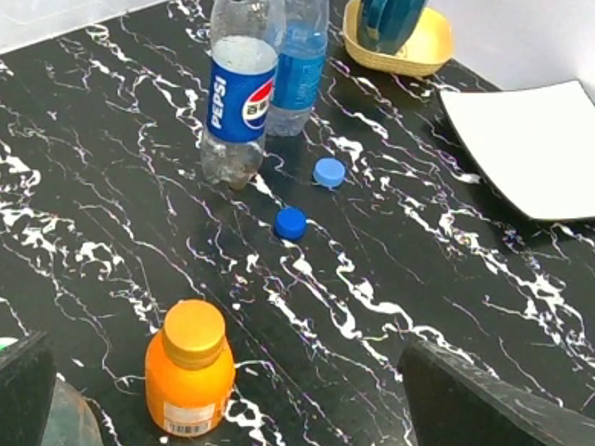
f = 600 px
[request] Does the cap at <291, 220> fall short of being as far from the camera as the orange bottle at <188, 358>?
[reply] no
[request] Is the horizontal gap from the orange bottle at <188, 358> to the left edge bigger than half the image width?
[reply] no
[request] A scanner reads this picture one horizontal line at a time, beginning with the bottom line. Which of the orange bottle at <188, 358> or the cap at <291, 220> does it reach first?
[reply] the orange bottle
